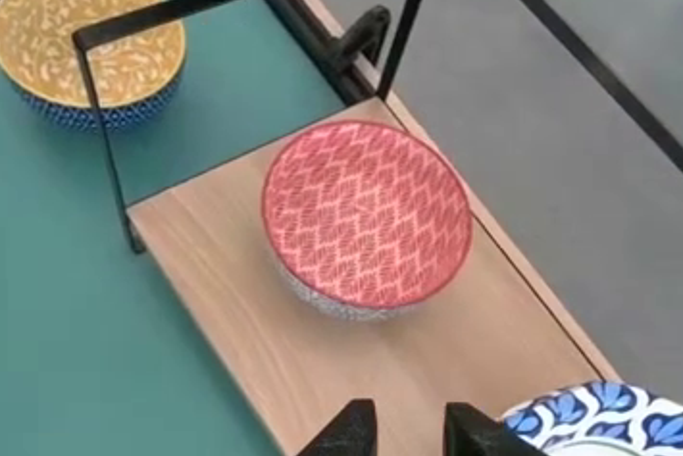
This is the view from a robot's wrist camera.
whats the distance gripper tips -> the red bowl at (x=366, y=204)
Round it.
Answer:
Approx. 28 centimetres
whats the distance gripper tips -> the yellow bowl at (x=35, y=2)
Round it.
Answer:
Approx. 41 centimetres
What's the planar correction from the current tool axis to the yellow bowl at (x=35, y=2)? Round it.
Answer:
Left by 21 centimetres, up by 11 centimetres
